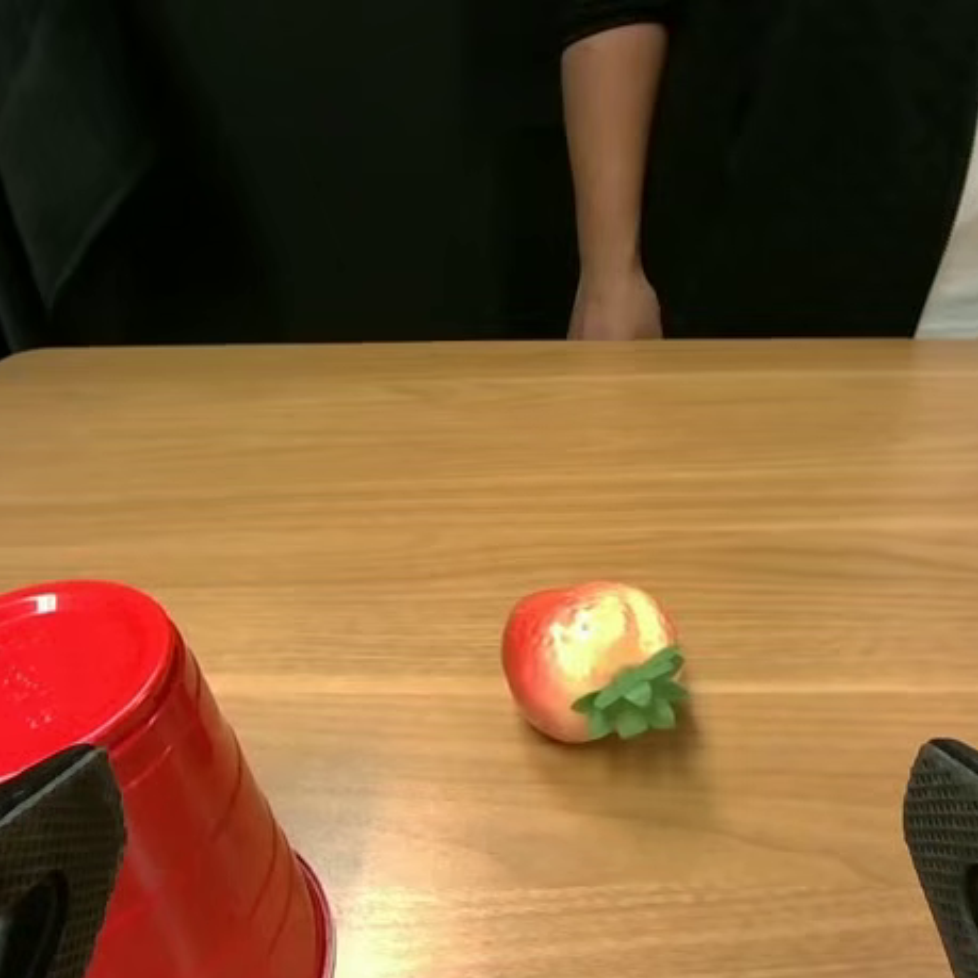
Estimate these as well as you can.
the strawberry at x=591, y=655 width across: 58 mm
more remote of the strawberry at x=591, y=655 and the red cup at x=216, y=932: The strawberry
